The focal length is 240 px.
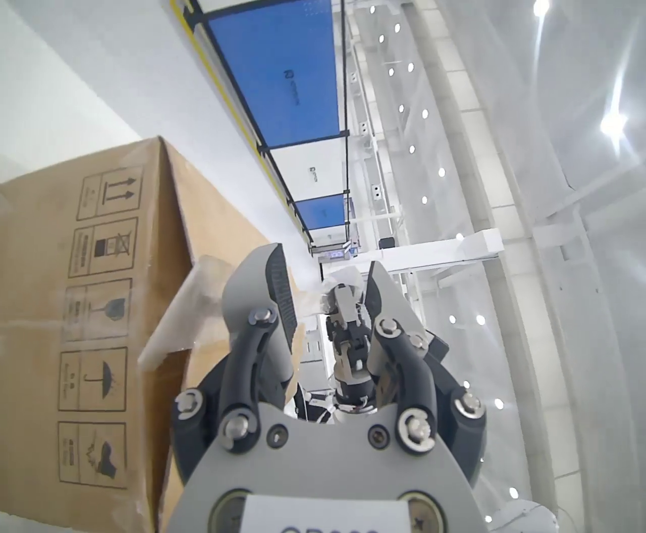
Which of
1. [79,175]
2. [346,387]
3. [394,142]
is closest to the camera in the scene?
[79,175]

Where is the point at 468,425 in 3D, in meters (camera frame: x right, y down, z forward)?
(0.039, 0.045, 0.066)

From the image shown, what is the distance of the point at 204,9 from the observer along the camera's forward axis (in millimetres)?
1575

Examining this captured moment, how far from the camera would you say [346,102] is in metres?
2.501

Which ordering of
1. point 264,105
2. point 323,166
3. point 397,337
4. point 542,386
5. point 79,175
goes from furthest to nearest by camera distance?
point 542,386, point 323,166, point 264,105, point 79,175, point 397,337

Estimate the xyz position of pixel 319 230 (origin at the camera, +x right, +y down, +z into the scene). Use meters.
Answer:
(-0.213, -0.837, 5.596)

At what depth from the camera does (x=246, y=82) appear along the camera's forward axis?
2160 millimetres

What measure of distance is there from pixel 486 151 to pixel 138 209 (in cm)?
816.0

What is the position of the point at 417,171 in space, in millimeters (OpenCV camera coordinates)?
(2891, -3124, 7907)

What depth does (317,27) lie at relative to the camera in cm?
179.6

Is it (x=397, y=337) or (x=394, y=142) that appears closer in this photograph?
(x=397, y=337)

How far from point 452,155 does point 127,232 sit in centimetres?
839.6

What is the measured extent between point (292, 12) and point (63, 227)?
7.904ft

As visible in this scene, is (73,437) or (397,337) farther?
(73,437)

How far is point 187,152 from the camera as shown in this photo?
1.496 meters

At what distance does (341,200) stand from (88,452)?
4.505m

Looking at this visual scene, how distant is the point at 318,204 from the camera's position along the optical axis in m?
4.470

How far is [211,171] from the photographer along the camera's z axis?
1.782 meters

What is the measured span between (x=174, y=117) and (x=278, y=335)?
185.1 centimetres

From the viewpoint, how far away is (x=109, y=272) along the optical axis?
134 mm

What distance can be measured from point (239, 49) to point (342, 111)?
1149mm

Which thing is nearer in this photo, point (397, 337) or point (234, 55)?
point (397, 337)

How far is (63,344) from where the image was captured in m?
0.127
